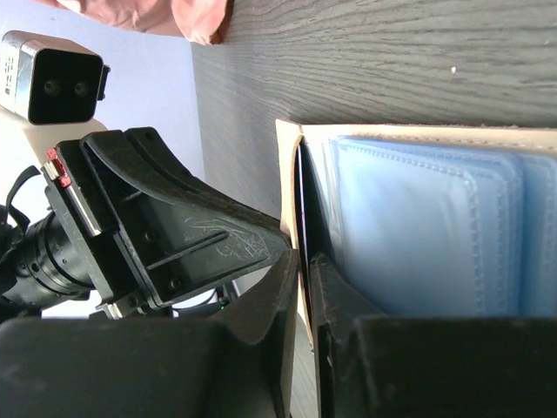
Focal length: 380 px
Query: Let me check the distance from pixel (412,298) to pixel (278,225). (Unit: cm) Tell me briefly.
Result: About 9.9cm apart.
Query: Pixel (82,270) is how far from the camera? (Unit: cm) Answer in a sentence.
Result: Its depth is about 22.7cm.
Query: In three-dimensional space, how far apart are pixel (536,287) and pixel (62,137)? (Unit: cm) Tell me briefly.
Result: 24.1cm or so.
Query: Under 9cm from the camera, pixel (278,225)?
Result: No.
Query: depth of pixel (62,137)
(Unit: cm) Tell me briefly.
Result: Roughly 22.6cm.
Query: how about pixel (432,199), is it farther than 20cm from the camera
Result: No.
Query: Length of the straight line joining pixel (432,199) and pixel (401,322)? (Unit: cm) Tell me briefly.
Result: approx 6.5cm
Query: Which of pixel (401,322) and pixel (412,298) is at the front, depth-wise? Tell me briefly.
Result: Pixel (401,322), it seems.
